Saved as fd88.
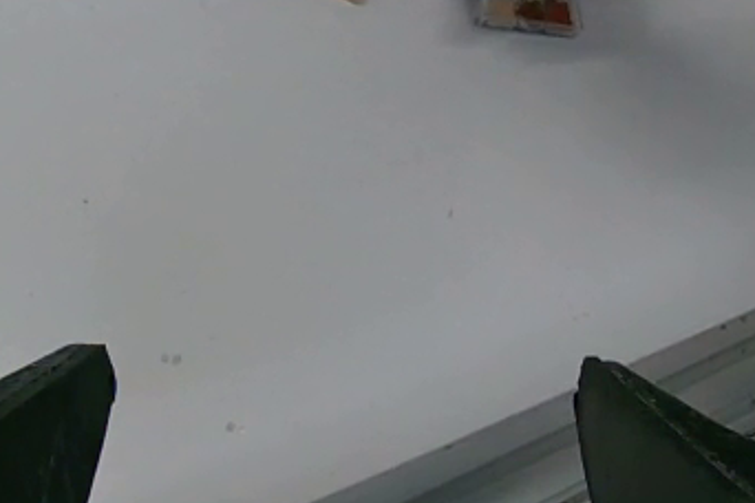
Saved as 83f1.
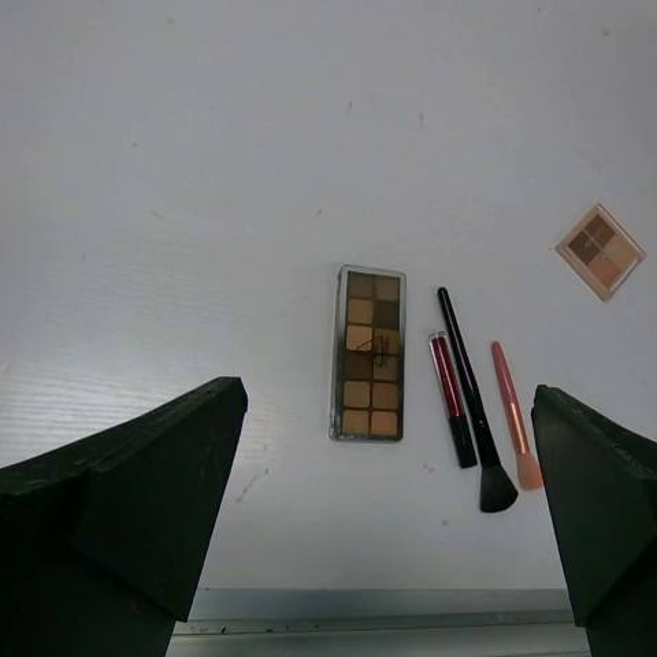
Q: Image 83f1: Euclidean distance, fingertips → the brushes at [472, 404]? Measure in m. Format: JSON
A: {"answer_m": 0.270}
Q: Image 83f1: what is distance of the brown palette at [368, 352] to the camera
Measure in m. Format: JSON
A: {"answer_m": 0.396}
